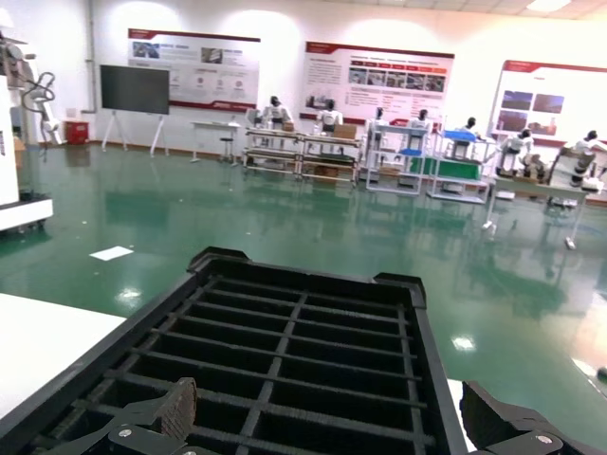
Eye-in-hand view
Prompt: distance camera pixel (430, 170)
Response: 595.4 cm.

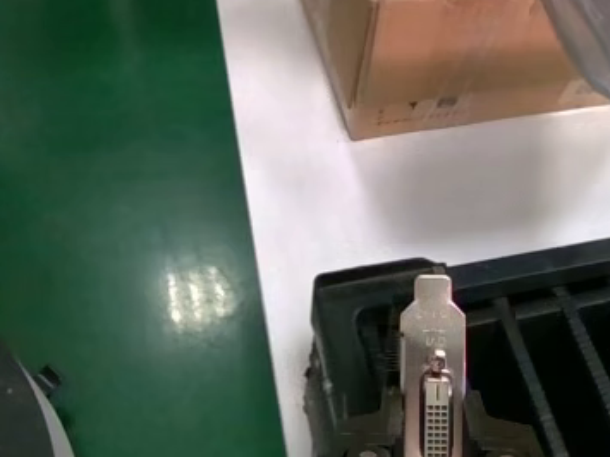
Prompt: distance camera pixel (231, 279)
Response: 133.3 cm.

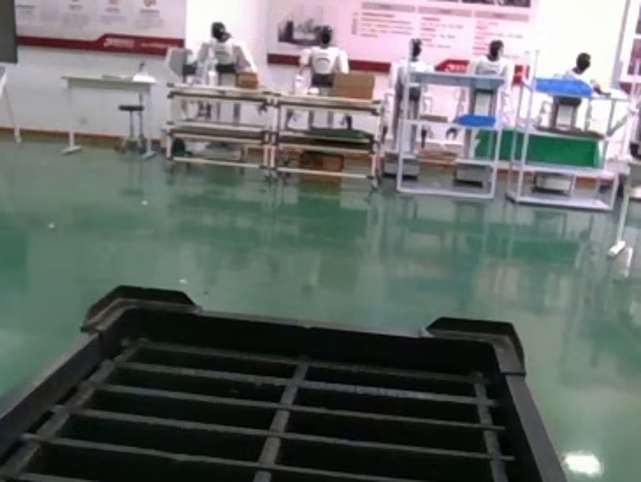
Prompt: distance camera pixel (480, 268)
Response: 399.0 cm.

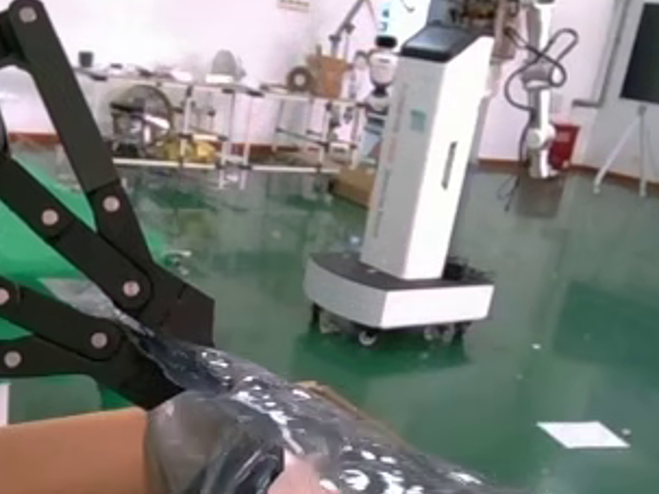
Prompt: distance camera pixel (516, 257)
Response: 495.9 cm.

